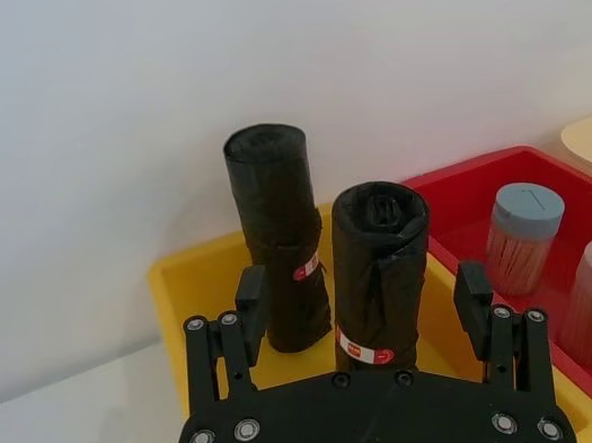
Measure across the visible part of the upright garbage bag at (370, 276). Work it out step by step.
Actual size ≈ 4.1 cm
Opposite edges: (334, 276), (424, 276)
Apparent size = 424 - 334 = 90 px
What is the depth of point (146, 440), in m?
0.278
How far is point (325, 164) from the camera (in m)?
0.339
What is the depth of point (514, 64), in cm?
39.4
